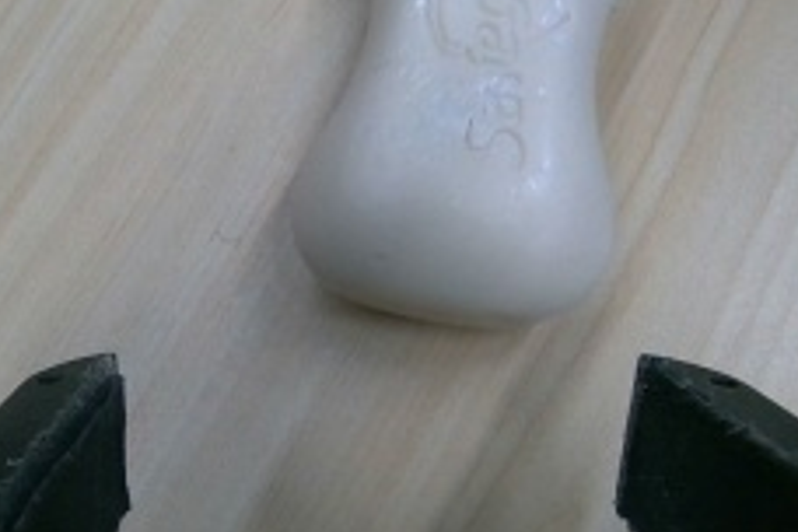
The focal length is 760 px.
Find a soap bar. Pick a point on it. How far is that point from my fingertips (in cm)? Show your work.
Where the fingertips would meet: at (373, 407), depth ≈ 11.4 cm
Soap bar: at (449, 190), depth ≈ 11.3 cm
Ahead = object depth - fingertip depth = 11.3 - 11.4 = -0.1 cm
Right of the fingertips ≈ 1.1 cm
Down from the fingertips ≈ -3.2 cm
Straight-line distance = √(ahead² + right² + down²) = √((-0.1)² + 1.1² + (-3.2)²) = 3.4 cm
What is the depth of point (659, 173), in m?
0.142
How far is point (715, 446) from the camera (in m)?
0.081
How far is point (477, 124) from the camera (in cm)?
11.4
